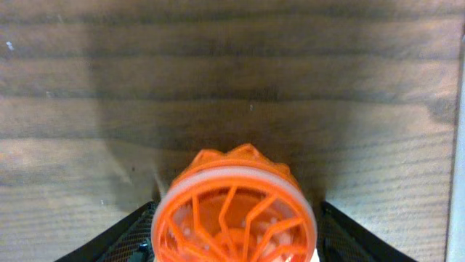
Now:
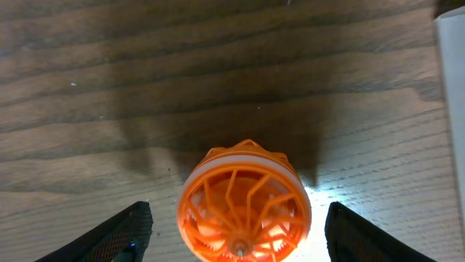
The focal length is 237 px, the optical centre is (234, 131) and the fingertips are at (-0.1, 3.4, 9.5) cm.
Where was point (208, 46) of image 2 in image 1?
[199, 20]
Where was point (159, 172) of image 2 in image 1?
[120, 170]
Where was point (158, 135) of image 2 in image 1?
[121, 124]
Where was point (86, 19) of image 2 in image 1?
out of view
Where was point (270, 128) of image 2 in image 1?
[263, 131]
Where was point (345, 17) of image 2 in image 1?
[368, 11]
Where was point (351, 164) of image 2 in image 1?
[346, 182]
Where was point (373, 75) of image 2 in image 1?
[386, 85]
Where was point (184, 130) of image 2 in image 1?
[155, 122]
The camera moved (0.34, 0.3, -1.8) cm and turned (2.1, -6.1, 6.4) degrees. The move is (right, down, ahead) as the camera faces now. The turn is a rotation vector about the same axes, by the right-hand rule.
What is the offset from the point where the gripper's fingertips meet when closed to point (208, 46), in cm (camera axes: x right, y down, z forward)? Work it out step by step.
In image 1: (199, 20)
Lens distortion: small
Corrected for the turn = (199, 20) rotated by (-2.1, 6.1, -6.4) degrees = (213, 35)
Parallax in y = 35 - 46 = -11 px
Pixels from centre = 35 - 131 = -96 px
Depth = (focal length × move down - pixels from centre × move ahead) / parallax = (237 × 0.3 - (-96) × (-1.8)) / (-11) = (71.1 - 172.8) / (-11) = -101.7 / (-11) = 9.2 cm
Right of the camera = (x - centre x) × depth / focal length = (208 - 234) × 9.2 / 237 = -1.0 cm
Down from the camera = (y - centre y) × depth / focal length = (46 - 131) × 9.2 / 237 = -3.3 cm
From the fingertips = (right, down, depth) - fingertips = (-1.0, -3.3, 9.2) - (-0.1, 3.4, 9.5) = (-0.9, -6.7, -0.3) cm
Between the fingers? no
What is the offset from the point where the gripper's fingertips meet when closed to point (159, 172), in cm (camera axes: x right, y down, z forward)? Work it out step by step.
In image 1: (120, 170)
Lens distortion: small
Corrected for the turn = (120, 170) rotated by (-2.1, 6.1, -6.4) degrees = (154, 188)
Parallax in y = 188 - 172 = 16 px
Pixels from centre = 188 - 131 = 57 px
Depth = (focal length × move down - pixels from centre × move ahead) / parallax = (237 × 0.3 - 57 × (-1.8)) / 16 = (71.1 - (-102.6)) / 16 = 173.7 / 16 = 10.9 cm
Right of the camera = (x - centre x) × depth / focal length = (159 - 234) × 10.9 / 237 = -3.4 cm
Down from the camera = (y - centre y) × depth / focal length = (172 - 131) × 10.9 / 237 = 1.9 cm
From the fingertips = (right, down, depth) - fingertips = (-3.4, 1.9, 10.9) - (-0.1, 3.4, 9.5) = (-3.3, -1.5, 1.4) cm
Between the fingers? no
